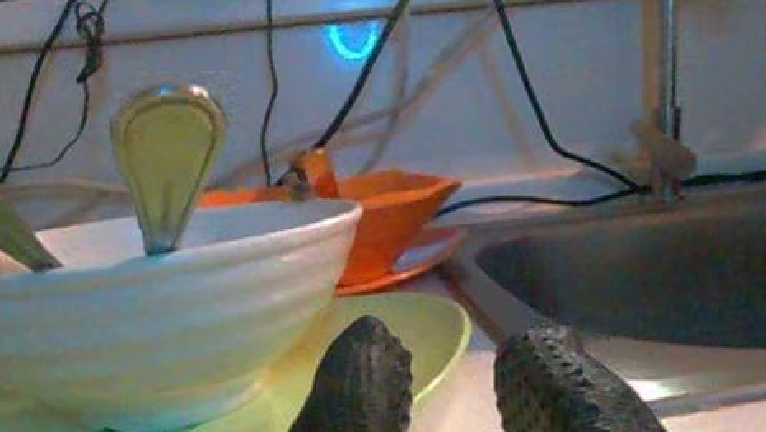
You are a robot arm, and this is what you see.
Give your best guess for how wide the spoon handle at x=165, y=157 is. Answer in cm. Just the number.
2.8

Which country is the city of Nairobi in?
Kenya

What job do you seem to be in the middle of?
Probably handling or clearing dishes

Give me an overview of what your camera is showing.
A large white bowl with utensils sticking out of it sits on the left, with a pale green dish and orange dishware close by. A sink is on the right, and dark cables run in front of a pale wall where a blue ring of light shows. My two dark gripper fingers reach in from the bottom.

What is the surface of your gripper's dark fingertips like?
They have a bumpy, ridged texture.

